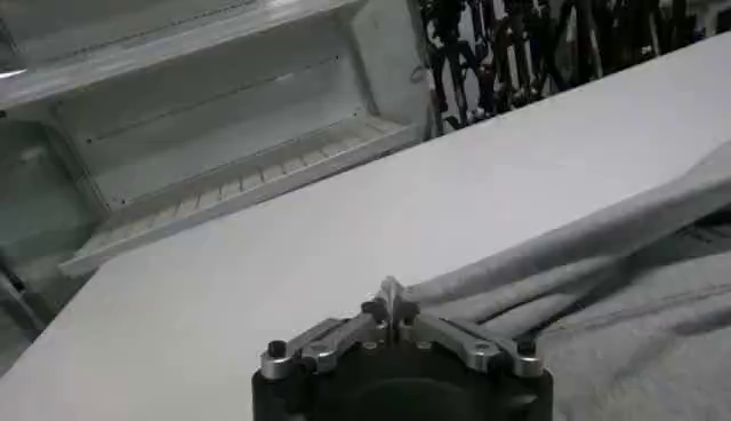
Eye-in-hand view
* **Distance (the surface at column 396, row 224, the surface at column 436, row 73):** 36.7 in
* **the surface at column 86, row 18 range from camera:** 40.4 in
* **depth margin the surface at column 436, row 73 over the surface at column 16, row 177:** 13.7 in
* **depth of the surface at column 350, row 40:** 48.3 in
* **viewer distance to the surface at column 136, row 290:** 17.5 in
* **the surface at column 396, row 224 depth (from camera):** 16.3 in
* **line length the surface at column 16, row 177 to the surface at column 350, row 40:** 37.9 in
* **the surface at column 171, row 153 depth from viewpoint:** 46.0 in
